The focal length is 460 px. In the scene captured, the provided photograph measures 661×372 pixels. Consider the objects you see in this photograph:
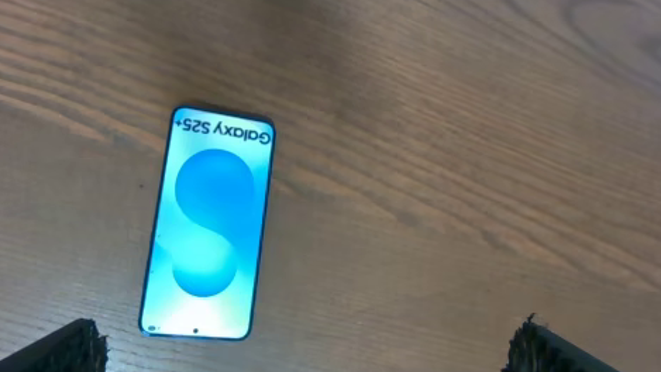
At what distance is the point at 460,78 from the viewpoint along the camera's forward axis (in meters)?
0.407

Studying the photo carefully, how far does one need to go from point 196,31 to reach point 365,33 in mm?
138

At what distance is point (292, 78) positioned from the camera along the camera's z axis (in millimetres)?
358

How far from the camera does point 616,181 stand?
450mm

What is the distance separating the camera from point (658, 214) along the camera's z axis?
462 millimetres

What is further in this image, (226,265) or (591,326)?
(591,326)

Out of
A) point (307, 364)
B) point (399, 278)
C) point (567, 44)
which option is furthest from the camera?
point (567, 44)

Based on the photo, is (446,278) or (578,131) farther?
(578,131)

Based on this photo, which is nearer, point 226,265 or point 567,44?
point 226,265

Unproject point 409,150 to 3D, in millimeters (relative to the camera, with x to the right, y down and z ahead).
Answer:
(65, -30, 384)

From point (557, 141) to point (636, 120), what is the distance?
10.4cm

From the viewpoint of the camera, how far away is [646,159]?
18.33 inches

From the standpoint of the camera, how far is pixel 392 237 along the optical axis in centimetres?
37.0

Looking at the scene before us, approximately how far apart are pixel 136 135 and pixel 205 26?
0.324ft

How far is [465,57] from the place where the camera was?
41.2cm

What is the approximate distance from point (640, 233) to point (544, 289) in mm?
127

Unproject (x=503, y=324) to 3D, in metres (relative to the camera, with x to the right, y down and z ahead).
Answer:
(0.146, 0.117, 0.393)

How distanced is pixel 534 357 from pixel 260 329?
0.268 meters

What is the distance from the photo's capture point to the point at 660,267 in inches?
17.91

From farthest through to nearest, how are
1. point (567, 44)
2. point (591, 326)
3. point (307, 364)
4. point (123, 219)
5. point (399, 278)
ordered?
point (567, 44)
point (591, 326)
point (399, 278)
point (307, 364)
point (123, 219)

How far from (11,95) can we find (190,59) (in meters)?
0.121

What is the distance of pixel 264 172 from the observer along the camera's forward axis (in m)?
0.334

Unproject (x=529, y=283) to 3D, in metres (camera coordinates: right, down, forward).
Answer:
(0.173, 0.085, 0.405)
